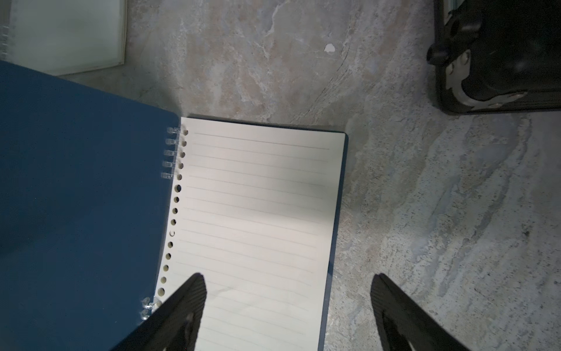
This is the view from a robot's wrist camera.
what depth is the cream lined page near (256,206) at
Give it in centimetres. -> 17.4
Which direction and how far sideways to align the fingertips with the cream lined page? Give it in centimetres. -> left by 2.6
What do the fingertips have to move, sideways, up/down and forward/back, to reach the blue cover near (86,192)? Give it in centimetres. -> left by 12.0, up by 2.6, forward by 3.7
From the wrist camera view, how far is the mid-table blue notebook near (110,233) from the fingertips? Give it in centimetres. -> 12.9
